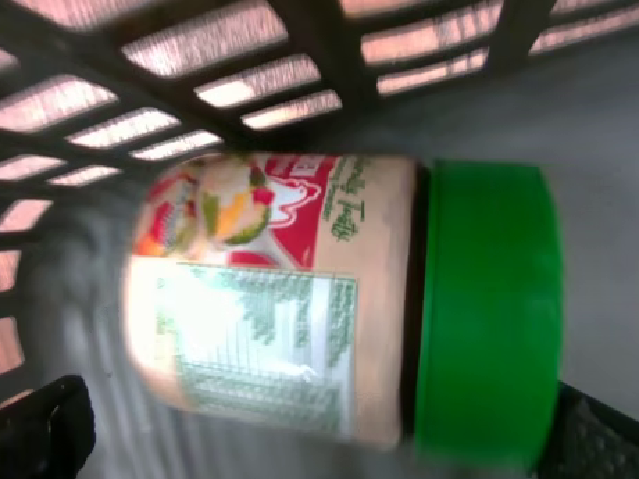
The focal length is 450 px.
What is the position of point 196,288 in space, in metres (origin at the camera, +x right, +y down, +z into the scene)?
(-0.026, 0.010, 0.094)

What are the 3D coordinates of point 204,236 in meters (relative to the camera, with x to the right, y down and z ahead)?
(-0.024, -0.001, 0.095)

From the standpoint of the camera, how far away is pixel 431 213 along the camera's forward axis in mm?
88

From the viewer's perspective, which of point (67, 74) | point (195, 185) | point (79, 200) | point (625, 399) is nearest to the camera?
point (67, 74)

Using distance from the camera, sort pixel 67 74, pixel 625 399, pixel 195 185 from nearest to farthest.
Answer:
pixel 67 74 → pixel 195 185 → pixel 625 399

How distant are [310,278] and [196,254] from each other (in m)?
0.026

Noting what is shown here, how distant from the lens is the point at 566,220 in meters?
0.134

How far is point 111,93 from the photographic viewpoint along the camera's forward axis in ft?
0.295

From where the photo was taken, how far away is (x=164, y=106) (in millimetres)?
100

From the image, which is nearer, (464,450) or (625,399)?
(464,450)

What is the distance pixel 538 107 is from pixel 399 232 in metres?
0.076

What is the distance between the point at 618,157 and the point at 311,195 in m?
0.095

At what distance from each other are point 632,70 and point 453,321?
0.098 metres

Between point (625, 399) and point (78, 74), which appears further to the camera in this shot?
point (625, 399)

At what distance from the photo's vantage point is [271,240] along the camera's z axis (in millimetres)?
91

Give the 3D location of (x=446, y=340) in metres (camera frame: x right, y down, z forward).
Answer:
(0.023, 0.018, 0.081)

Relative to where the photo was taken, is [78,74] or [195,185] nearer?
[78,74]

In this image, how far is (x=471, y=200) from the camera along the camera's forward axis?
0.089m

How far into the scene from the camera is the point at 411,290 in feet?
0.285

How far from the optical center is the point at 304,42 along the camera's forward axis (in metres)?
0.089

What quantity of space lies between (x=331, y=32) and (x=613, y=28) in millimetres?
78

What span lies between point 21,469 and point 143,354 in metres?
0.031

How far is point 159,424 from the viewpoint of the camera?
0.178m
